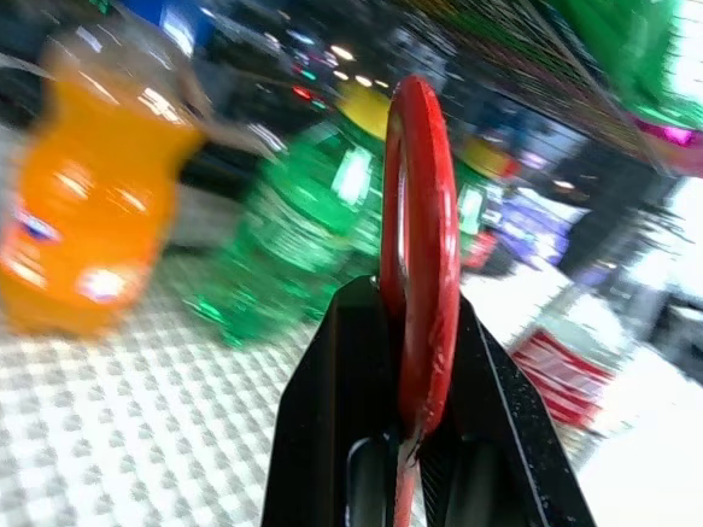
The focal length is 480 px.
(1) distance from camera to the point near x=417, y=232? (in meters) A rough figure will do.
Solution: 0.06 m.
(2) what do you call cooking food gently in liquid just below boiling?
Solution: simmering
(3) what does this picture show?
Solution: it shows a gripper holding a red looped object in front of a blurry group of plastic bottles.
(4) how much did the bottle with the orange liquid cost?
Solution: i can't tell its price from the photo.
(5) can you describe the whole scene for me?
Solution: a black gripper is holding a thin red looped object upright in front of the camera. behind it, blurred and tilted, are a bottle of orange liquid, green bottles with yellow caps and a clear bottle with a red label on a pale surface. the background is dark and cluttered with some small bright lights.
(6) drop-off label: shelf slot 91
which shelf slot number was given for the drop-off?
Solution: it's shelf slot 91.
